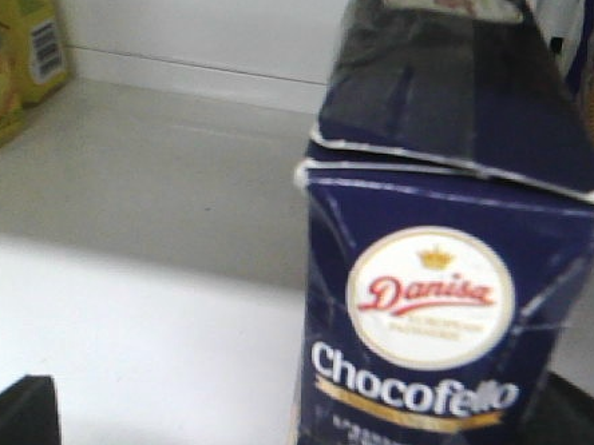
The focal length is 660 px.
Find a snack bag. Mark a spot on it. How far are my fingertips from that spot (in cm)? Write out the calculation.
Where the fingertips would meet: pixel (277, 421), depth ≈ 12.0 cm
Snack bag: pixel (464, 207), depth ≈ 8.9 cm
Ahead = object depth − fingertip depth = 8.9 − 12.0 = -3.1 cm
Right of the fingertips ≈ 2.5 cm
Down from the fingertips ≈ -3.7 cm
Straight-line distance = √(ahead² + right² + down²) = √((-3.1)² + 2.5² + (-3.7)²) = 5.4 cm
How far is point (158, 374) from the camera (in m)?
0.222
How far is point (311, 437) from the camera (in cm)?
12.7
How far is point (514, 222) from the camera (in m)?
0.088
